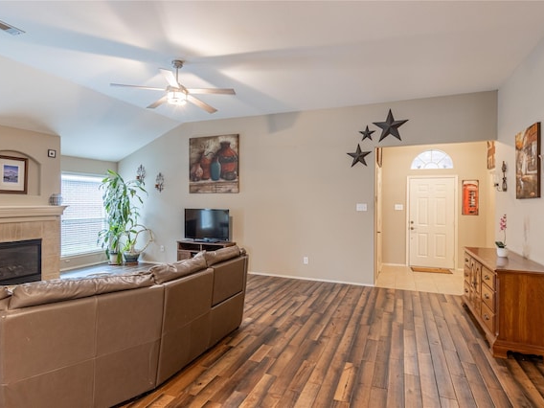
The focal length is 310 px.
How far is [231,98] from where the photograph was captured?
5047 millimetres

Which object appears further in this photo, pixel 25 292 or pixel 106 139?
pixel 106 139

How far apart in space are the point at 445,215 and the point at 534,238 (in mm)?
3566

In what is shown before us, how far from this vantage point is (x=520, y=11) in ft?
9.09

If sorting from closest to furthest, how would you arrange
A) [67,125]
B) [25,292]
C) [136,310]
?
[25,292]
[136,310]
[67,125]

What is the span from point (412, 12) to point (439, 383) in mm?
3068

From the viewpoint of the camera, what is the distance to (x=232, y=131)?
20.7 feet

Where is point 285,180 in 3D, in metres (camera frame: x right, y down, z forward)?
(0.26, -0.44, 5.87)

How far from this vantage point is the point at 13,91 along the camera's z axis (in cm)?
417

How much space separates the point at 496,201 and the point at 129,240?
684 centimetres

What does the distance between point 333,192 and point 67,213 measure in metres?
5.47

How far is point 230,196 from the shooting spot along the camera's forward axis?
6311 mm

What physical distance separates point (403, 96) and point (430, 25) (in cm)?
201

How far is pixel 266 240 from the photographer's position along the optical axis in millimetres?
6023

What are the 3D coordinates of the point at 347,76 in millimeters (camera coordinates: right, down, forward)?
(985, -1680, 4153)

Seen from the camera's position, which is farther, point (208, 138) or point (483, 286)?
point (208, 138)

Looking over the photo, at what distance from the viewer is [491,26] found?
3027mm

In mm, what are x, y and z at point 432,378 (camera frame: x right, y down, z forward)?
(1273, 1389, 2535)

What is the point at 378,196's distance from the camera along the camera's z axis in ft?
20.5

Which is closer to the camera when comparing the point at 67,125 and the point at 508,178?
the point at 508,178

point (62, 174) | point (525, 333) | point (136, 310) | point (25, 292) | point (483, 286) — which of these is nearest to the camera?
point (25, 292)

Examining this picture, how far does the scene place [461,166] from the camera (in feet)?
21.7

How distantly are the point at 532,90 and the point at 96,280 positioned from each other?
451 cm
